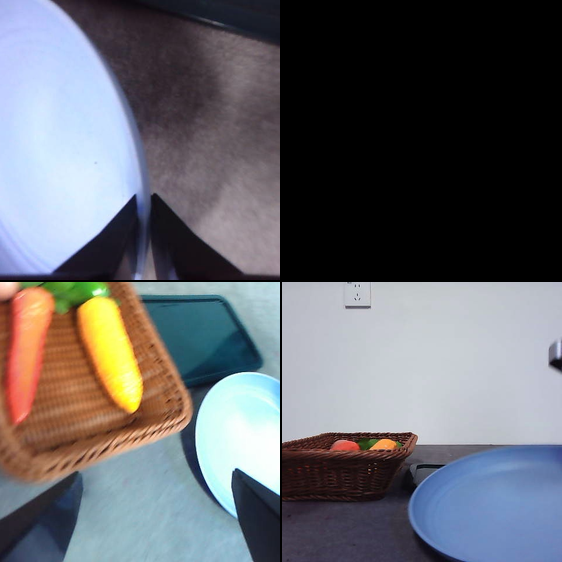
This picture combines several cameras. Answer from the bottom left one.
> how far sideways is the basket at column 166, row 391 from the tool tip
right by 0.8 centimeters
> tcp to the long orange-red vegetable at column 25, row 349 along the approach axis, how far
18.2 centimeters
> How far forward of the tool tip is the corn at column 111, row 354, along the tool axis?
21.5 centimeters
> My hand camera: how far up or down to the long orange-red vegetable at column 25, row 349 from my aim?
up by 2.5 centimeters
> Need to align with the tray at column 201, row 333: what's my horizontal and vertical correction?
right by 7.3 centimeters, up by 1.6 centimeters
